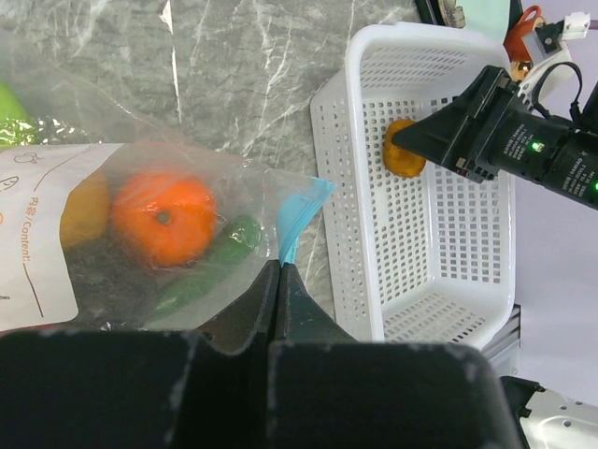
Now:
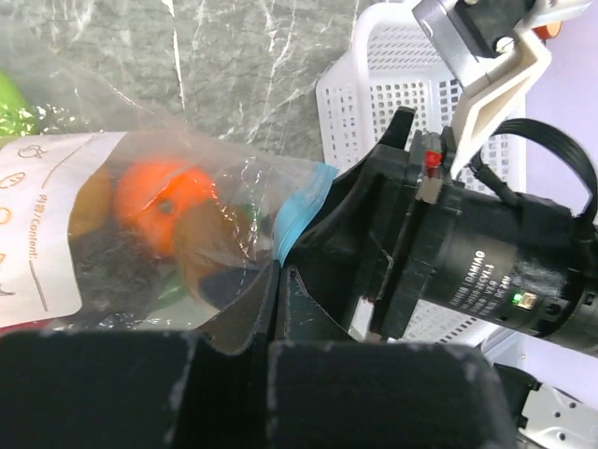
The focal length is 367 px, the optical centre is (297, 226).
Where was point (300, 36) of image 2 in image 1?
[295, 54]
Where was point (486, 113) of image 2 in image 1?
moved
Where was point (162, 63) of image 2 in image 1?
[160, 78]
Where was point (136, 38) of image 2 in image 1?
[136, 55]
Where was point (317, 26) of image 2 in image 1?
[312, 45]
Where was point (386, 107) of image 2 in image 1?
[379, 123]
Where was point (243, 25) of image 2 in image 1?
[240, 43]
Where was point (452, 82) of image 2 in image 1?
[443, 101]
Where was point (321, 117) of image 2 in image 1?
[315, 132]
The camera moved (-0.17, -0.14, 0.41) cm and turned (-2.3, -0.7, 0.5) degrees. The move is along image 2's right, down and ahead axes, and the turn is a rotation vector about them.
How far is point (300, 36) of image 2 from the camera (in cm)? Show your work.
In image 1: (295, 54)
Lens distortion: small
Corrected for the turn = (295, 54) rotated by (2.3, 0.7, -0.5) degrees = (298, 36)
Shift in x = 298 - 300 = -2 px, too small to triangulate
Depth ≈ 36.1 cm
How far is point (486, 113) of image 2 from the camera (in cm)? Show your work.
In image 1: it moved, so can't triangulate
Depth ≈ 14.2 cm
